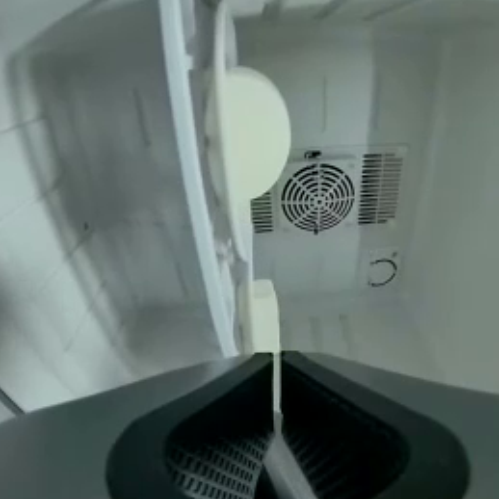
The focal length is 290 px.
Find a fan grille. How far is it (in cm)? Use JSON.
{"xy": [318, 193], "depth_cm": 30.6}
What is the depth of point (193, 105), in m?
0.105
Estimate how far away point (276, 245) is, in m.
0.349
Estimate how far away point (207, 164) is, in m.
0.122
